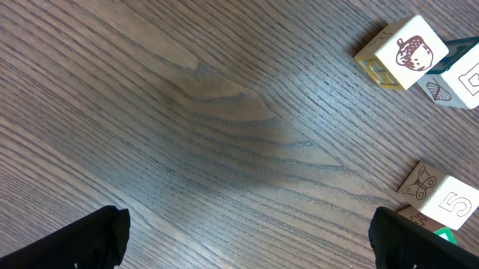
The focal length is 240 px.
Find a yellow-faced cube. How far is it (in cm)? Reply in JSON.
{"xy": [406, 49], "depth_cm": 13.8}
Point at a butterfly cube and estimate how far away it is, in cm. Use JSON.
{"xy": [443, 197], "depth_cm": 15.9}
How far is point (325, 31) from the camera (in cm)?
16.6
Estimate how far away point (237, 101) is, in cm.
17.8
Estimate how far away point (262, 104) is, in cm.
17.8
